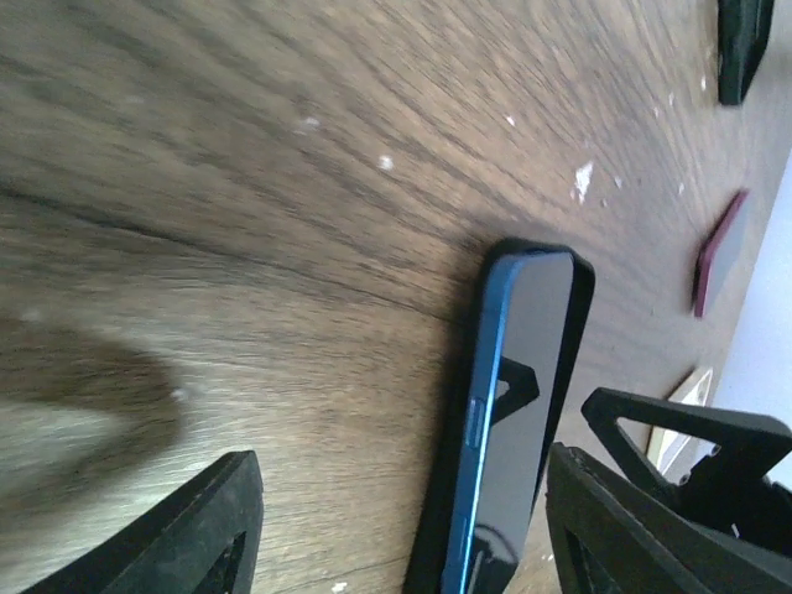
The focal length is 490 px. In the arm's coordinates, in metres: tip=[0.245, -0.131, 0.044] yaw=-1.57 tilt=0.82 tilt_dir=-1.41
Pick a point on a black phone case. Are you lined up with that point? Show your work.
Black phone case: at (427, 559)
Going straight down, the gripper lands at: (291, 409)
Offset right in the image: about 0.048 m
Offset up in the image: about -0.082 m
Image right, in the arm's axes = (cos(yaw), sin(yaw)) = (cos(-1.57), sin(-1.57)) = (0.001, -1.000)
Image up, in the arm's axes = (-sin(yaw), cos(yaw)) = (1.000, 0.001)
Move = offset right * image right + offset up * image up = 0.048 * (0.001, -1.000) + (-0.082) * (1.000, 0.001) = (-0.082, -0.048) m
New position = tip + move = (0.245, -0.131) + (-0.082, -0.048) = (0.163, -0.179) m
Length of the move = sqrt((-0.082)^2 + (-0.048)^2) = 0.095 m
Lined up (within 0.02 m)? 0.095 >= 0.02, so no
